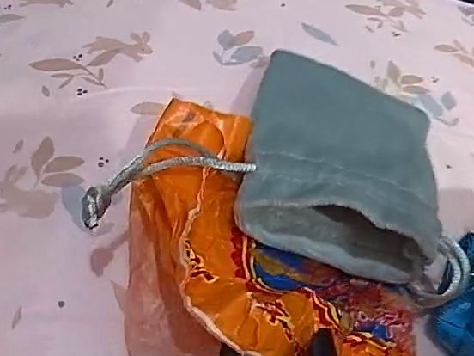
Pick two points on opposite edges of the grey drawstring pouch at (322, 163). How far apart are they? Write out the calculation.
Actual size ≈ 6.6 cm
Opposite edges: (248, 138), (438, 204)
Size in the image = √((438 - 248)² + (204 - 138)²) = 201 px
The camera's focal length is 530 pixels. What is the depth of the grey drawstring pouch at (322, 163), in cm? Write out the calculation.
Distance from the camera = focal length × actual size / size in the image = 530 × 6.6 / 201 = 17.4 cm
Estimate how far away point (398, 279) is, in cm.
15.1
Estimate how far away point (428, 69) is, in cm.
25.3
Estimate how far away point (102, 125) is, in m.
0.190
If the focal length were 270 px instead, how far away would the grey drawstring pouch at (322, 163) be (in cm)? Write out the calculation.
Distance from the camera = focal length × actual size / size in the image = 270 × 6.6 / 201 = 8.9 cm
